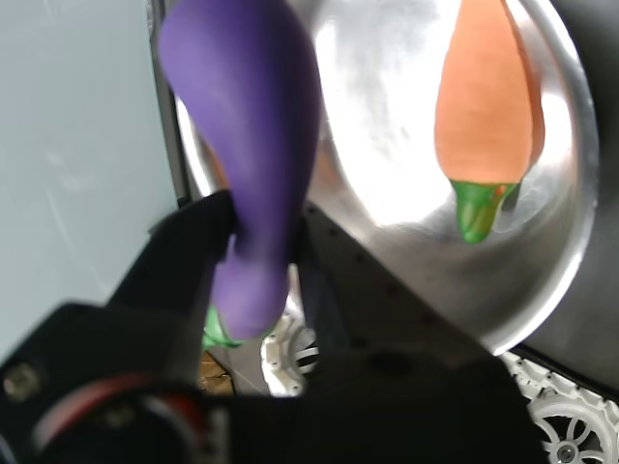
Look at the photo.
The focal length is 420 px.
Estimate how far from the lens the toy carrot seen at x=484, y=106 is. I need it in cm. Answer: 16.7 cm.
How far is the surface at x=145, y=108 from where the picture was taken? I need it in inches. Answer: 16.4 in.
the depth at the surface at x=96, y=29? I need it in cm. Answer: 33.7 cm.
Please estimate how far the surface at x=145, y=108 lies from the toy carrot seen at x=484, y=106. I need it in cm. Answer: 36.3 cm.
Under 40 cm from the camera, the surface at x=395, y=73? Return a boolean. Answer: True
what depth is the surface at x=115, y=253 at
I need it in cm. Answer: 45.3 cm.
